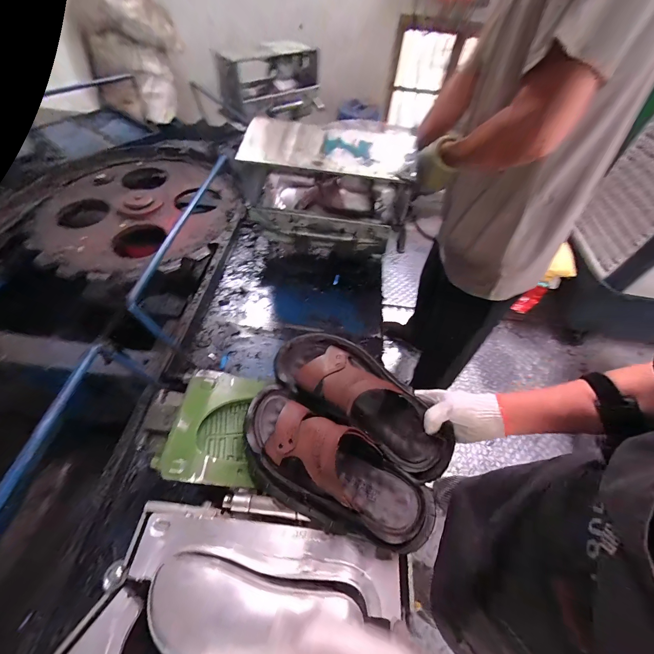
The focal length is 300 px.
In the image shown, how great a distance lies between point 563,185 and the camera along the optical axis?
0.574 meters

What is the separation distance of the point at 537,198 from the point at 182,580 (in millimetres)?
841

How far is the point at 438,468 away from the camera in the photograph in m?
0.411

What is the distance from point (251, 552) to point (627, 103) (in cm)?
89.1

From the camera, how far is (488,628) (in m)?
0.451

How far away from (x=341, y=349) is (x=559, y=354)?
1571 millimetres

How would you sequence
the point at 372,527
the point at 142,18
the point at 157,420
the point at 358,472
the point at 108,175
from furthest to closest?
the point at 142,18 > the point at 108,175 > the point at 157,420 > the point at 358,472 > the point at 372,527

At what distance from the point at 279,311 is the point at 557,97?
664 millimetres

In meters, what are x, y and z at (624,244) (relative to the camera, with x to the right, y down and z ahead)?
(1.243, -0.344, 1.251)

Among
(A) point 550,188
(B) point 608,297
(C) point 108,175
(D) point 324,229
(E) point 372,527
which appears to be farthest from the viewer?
(B) point 608,297

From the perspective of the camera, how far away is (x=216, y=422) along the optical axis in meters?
0.495

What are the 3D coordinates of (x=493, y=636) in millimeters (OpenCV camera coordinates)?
(247, 460, 445)

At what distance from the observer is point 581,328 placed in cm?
151.1

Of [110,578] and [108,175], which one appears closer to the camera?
[110,578]

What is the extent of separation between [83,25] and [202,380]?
261.7 centimetres

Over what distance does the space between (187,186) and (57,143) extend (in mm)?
696

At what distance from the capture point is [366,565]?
0.386 meters

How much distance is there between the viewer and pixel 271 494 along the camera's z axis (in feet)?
1.366

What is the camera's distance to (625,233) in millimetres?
1237

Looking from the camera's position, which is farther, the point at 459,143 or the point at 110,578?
the point at 459,143

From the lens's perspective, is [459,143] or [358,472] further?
[459,143]

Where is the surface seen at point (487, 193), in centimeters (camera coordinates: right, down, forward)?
(36.5, -30.3, 67.8)

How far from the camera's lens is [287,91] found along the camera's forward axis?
1260 mm
